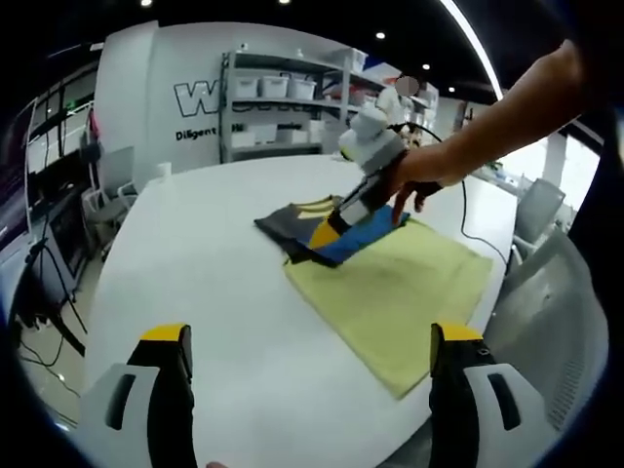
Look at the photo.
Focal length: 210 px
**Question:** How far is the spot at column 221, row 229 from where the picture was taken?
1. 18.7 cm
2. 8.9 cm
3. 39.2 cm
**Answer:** 3

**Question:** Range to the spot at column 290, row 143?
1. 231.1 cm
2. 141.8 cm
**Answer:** 1

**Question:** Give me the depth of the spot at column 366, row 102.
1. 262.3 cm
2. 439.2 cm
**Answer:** 1

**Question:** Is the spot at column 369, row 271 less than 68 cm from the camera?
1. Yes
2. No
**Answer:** 1

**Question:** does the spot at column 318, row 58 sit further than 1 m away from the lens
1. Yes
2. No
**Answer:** 1

